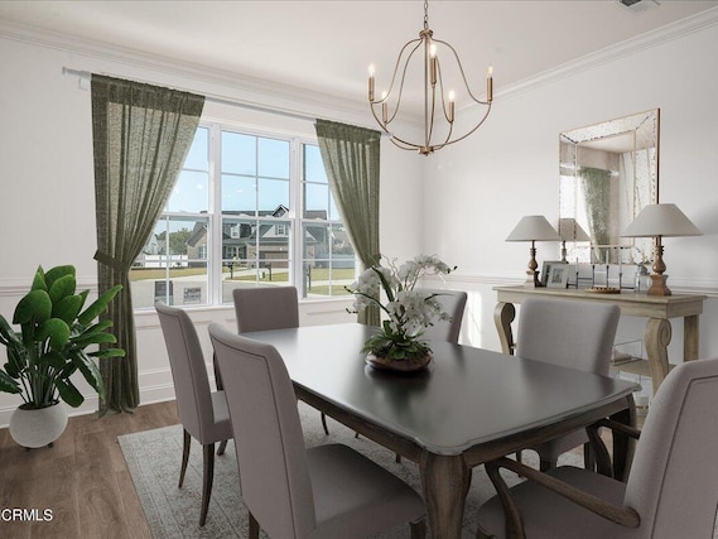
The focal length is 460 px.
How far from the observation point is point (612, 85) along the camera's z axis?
12.4ft

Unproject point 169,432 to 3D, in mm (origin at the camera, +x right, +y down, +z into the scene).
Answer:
(-1287, 1106, 3108)

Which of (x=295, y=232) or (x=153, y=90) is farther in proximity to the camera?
(x=295, y=232)

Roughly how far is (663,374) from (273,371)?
2.74m

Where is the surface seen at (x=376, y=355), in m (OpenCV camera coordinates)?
(0.07, 0.36, 1.94)

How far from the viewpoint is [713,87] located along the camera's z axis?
10.6 feet

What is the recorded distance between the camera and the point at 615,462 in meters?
1.79

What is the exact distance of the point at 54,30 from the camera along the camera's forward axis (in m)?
3.30

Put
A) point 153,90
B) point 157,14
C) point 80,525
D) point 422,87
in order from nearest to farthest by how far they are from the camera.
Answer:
point 80,525
point 157,14
point 153,90
point 422,87

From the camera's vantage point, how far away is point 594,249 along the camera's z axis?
3.88 m

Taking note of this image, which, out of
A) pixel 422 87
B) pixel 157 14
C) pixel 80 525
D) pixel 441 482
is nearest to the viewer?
pixel 441 482

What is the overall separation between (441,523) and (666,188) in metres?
3.26

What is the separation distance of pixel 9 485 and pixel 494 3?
3.95m

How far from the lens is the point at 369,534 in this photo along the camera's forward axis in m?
1.41

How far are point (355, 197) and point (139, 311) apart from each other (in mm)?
2329

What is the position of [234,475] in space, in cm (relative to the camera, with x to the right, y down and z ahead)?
(-69, 113, 252)

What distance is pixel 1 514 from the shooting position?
211 cm

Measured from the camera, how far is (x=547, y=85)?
13.8 ft

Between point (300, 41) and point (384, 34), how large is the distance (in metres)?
0.63

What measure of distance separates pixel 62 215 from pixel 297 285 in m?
2.12

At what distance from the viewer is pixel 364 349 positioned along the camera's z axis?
1981 millimetres

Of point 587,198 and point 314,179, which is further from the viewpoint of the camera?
point 314,179

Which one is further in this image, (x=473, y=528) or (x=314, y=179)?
(x=314, y=179)
